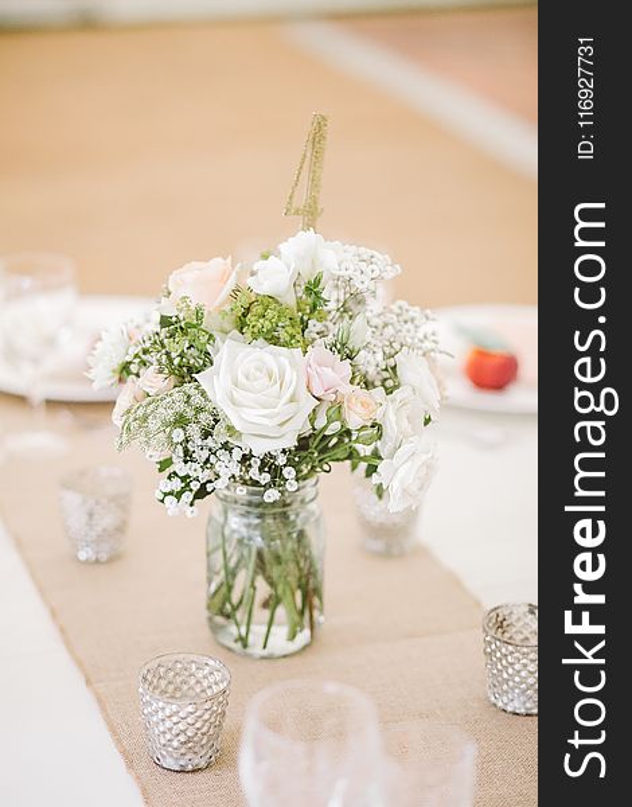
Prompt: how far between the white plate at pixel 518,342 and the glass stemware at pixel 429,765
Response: I'd say 1.01 m.

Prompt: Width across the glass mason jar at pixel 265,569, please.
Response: The glass mason jar at pixel 265,569: about 0.09 m.

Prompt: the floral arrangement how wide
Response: Close to 0.24 m.

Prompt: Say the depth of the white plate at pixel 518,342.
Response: Maybe 2.35 m.

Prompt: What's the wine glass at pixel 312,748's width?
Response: About 0.08 m, judging by the image.

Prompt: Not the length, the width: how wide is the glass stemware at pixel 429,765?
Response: Just about 0.06 m.

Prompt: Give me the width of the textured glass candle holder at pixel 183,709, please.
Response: Looks like 0.06 m.

